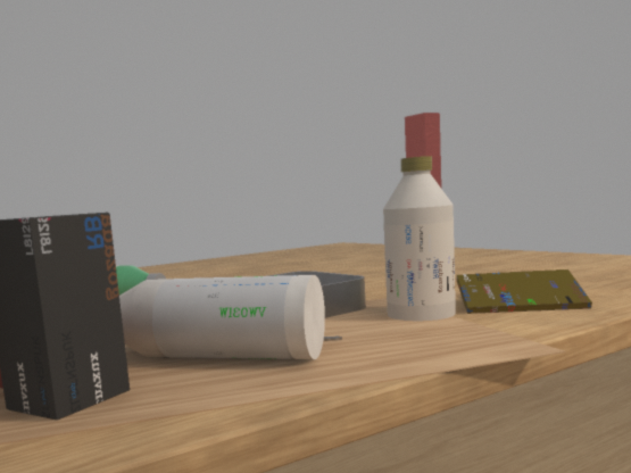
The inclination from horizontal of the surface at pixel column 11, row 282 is 90°.
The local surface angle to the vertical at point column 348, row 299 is 0°.
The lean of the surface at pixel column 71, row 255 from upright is 0°.
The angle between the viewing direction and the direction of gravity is 86°.
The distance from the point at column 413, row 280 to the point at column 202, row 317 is 220mm.
